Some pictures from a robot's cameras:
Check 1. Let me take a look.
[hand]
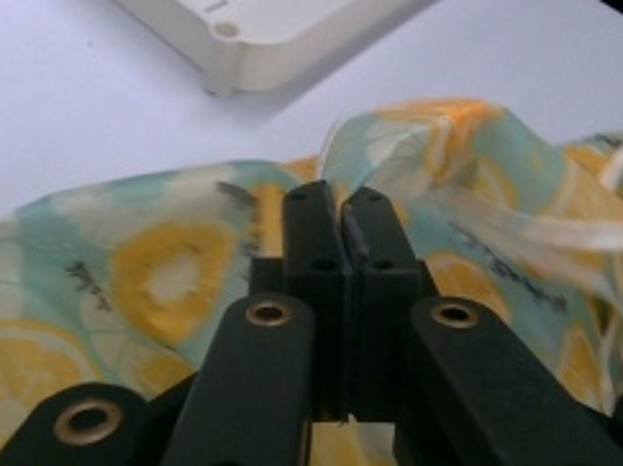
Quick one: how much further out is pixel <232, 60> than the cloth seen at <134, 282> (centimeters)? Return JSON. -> {"result_cm": 12.1}
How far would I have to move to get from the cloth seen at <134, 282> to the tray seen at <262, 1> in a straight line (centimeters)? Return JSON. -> {"result_cm": 25.4}
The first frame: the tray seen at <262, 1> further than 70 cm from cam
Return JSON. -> {"result": false}
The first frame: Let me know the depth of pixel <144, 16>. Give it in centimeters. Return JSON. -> {"result_cm": 30.3}
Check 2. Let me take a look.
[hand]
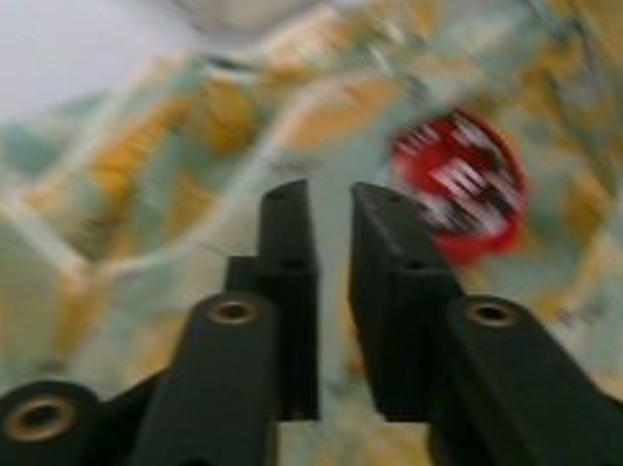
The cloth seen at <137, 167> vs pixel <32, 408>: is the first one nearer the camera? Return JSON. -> {"result": false}
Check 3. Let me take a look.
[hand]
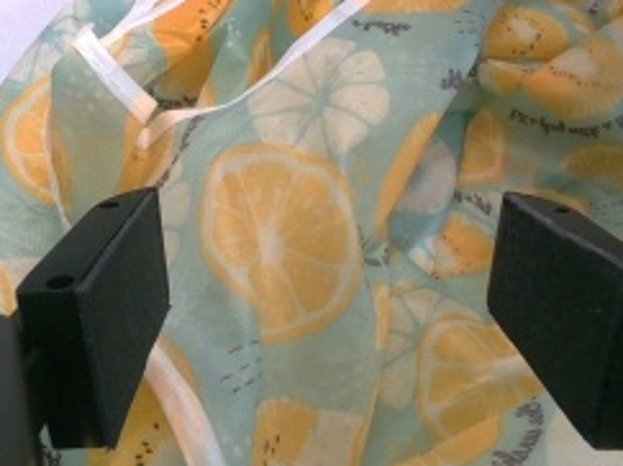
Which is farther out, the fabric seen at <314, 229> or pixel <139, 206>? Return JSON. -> {"result": "fabric seen at <314, 229>"}
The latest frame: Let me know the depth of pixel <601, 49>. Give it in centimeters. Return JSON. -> {"result_cm": 22.5}
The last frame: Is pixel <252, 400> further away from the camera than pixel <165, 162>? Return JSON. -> {"result": false}
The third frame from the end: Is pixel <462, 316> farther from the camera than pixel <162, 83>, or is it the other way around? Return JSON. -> {"result": "pixel <162, 83>"}
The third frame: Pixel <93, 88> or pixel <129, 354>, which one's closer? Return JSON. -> {"result": "pixel <129, 354>"}
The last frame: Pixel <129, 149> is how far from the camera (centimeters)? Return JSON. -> {"result_cm": 15.0}
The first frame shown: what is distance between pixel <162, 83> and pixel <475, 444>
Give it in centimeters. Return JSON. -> {"result_cm": 27.3}
